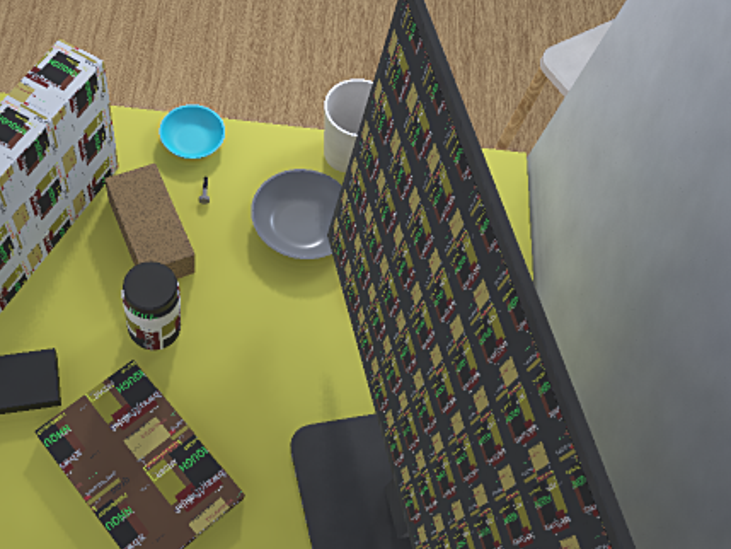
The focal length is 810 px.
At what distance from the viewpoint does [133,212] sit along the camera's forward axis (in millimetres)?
944

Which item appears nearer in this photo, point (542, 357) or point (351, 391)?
point (542, 357)

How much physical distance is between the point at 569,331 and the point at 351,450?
0.276 metres

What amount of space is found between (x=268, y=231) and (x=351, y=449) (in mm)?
289

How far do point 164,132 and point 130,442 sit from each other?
0.420m

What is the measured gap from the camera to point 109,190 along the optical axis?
95.2 cm

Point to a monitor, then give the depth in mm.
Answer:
(471, 437), 613 mm

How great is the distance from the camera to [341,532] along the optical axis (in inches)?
33.87

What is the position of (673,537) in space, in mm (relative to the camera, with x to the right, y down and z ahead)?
(242, 211, 702)

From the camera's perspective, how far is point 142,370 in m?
0.885

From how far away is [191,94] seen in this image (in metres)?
2.165

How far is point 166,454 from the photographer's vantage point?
847mm

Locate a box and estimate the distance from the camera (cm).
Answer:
(12,186), 79.2 cm

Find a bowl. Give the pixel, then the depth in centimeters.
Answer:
(295, 212), 103.8 centimeters

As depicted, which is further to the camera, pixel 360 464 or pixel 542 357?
pixel 360 464

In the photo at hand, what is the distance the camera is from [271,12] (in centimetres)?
234.7

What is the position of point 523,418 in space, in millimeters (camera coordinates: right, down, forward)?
(96, 89, 528)

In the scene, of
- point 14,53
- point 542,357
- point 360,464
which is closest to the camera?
point 542,357

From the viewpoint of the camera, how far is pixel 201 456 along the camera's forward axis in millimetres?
854

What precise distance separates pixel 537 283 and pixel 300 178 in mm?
324
